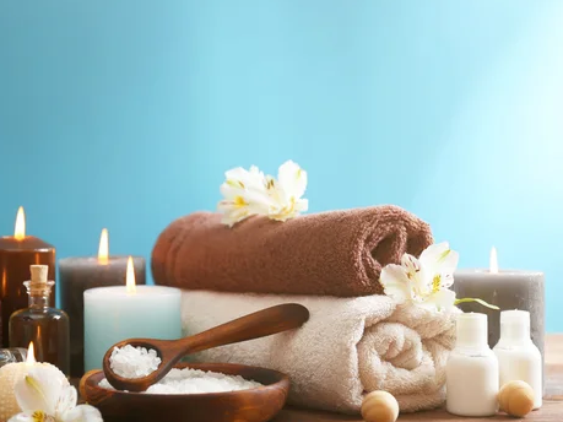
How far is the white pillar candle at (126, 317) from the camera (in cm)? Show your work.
Opposite edges: (84, 369), (180, 291)
Physical size across the view ≈ 14.0 cm
Size in pixels = sqrt((180 - 84)^2 + (369 - 291)^2) = 124 px
Focal length ≈ 820 px
Depth = focal length * physical size / size in pixels = 820 * 14.0 / 124 = 92.6 cm
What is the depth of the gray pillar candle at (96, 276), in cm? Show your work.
Opposite edges: (145, 260), (70, 368)
Physical size across the view ≈ 17.0 cm
Size in pixels = sqrt((145 - 70)^2 + (368 - 260)^2) = 131 px
Depth = focal length * physical size / size in pixels = 820 * 17.0 / 131 = 106.4 cm
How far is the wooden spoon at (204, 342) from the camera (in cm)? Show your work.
Opposite edges: (102, 368), (308, 320)
Physical size across the view ≈ 21.5 cm
Size in pixels = sqrt((308 - 102)^2 + (368 - 320)^2) = 212 px
Depth = focal length * physical size / size in pixels = 820 * 21.5 / 212 = 83.2 cm
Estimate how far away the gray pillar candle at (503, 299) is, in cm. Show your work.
Opposite edges: (492, 246), (492, 346)
Physical size across the view ≈ 10.7 cm
Size in pixels = 346 - 246 = 100 px
Depth = focal length * physical size / size in pixels = 820 * 10.7 / 100 = 87.7 cm
